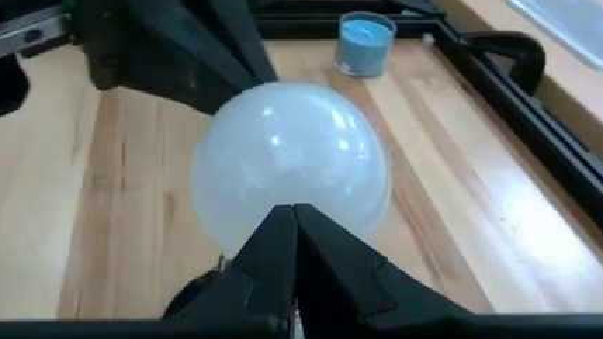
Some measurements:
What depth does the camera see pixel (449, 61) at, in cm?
around 46.5 cm
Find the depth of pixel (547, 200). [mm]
around 332 mm
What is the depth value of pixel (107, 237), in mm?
around 261 mm
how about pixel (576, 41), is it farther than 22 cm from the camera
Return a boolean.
true
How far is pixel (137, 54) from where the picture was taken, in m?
around 0.169 m
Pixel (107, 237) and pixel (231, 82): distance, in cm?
around 15.6 cm
